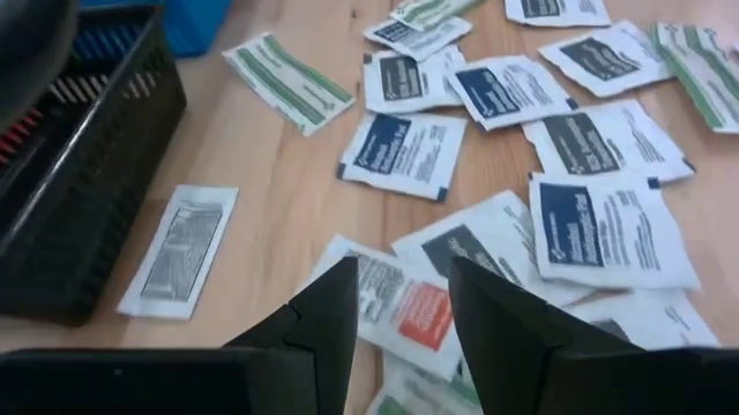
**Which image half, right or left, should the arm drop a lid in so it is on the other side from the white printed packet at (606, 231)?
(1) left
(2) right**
1

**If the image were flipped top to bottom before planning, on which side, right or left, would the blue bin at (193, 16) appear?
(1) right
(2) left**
2

